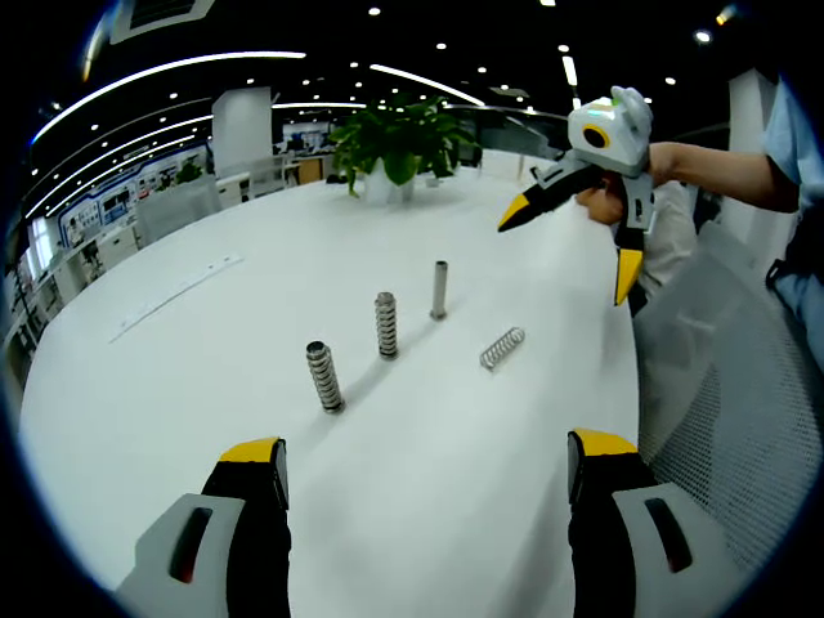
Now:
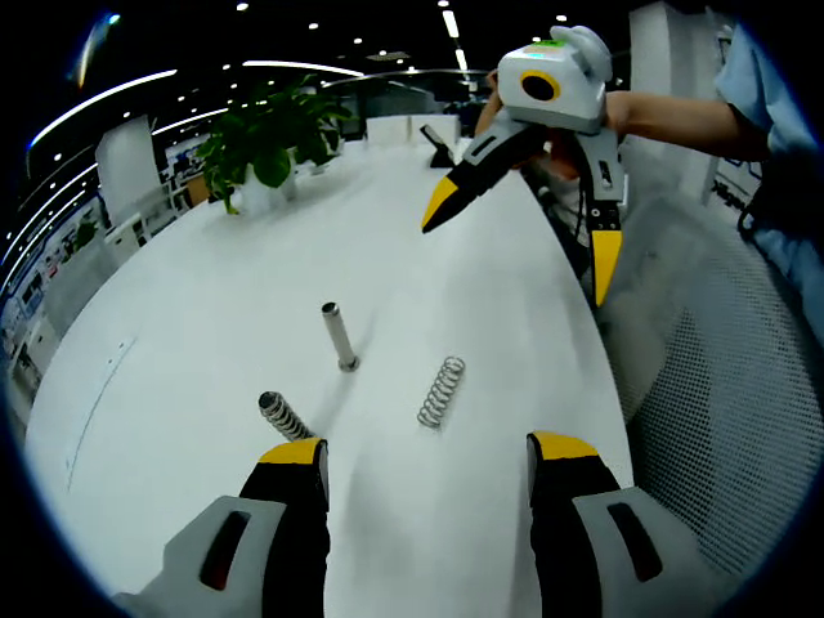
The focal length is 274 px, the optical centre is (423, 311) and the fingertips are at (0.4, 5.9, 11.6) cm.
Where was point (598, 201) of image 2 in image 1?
[629, 228]
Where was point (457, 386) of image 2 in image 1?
[514, 349]
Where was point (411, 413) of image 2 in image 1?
[476, 354]
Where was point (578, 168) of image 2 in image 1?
[623, 203]
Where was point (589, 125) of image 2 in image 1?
[630, 170]
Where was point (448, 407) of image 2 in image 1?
[502, 359]
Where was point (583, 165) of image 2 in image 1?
[625, 201]
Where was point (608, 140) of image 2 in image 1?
[645, 183]
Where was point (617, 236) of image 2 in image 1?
[638, 254]
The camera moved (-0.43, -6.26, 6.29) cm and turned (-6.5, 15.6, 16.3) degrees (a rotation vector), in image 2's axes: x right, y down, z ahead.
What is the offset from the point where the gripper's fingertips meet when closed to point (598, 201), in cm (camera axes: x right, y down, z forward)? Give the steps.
Match in image 1: (629, 228)
Lens distortion: too large to triangulate
Depth: about 14.5 cm
Right of the camera: about 11.7 cm
Down from the camera: about -7.4 cm
From the fingertips = (right, down, depth) - fingertips = (11.7, -7.4, 14.5) - (0.4, 5.9, 11.6) = (11.3, -13.3, 2.9) cm
Between the fingers? no
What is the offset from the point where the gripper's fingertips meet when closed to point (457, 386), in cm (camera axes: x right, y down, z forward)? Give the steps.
Match in image 1: (514, 349)
Lens distortion: small
Corrected for the turn = (514, 349) rotated by (6.5, -15.6, -16.3) degrees = (439, 302)
Shift in y = 302 - 386 = -84 px
Pixels from centre = 302 - 311 = -9 px
Depth = (focal length * move down - pixels from centre * move ahead) / shift = (274 * (-6.26) - (-9) * 6.29) / (-84) = (-1715.24 - (-56.61)) / (-84) = -1658.63 / (-84) = 19.7 cm
Right of the camera: about 2.6 cm
Down from the camera: about 5.6 cm
From the fingertips = (right, down, depth) - fingertips = (2.6, 5.6, 19.7) - (0.4, 5.9, 11.6) = (2.2, -0.3, 8.1) cm
Between the fingers? no
